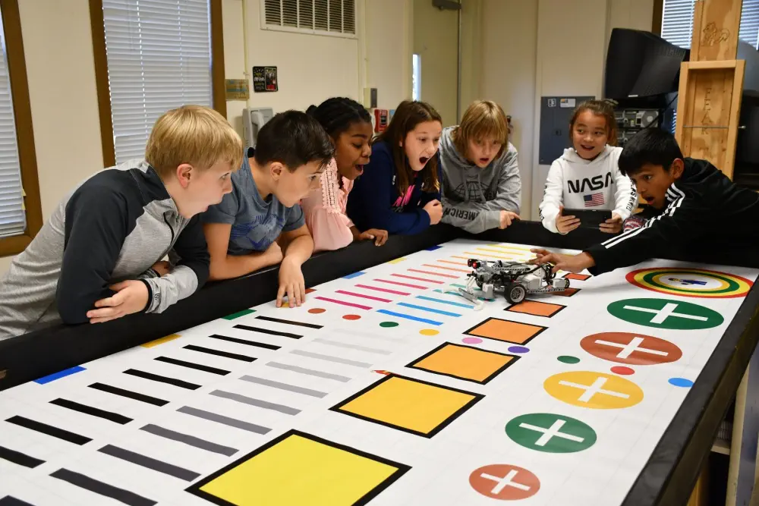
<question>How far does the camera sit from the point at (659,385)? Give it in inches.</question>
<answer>79.8</answer>
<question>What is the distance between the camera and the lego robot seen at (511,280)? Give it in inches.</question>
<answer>99.7</answer>
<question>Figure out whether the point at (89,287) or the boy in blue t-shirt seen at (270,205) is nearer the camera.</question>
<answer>point at (89,287)</answer>
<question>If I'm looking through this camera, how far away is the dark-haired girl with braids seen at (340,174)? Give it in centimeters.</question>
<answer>301.2</answer>
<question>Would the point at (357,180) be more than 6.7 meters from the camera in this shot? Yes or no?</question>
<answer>No.</answer>
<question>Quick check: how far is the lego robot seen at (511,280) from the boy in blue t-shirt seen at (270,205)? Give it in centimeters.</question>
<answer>65.6</answer>
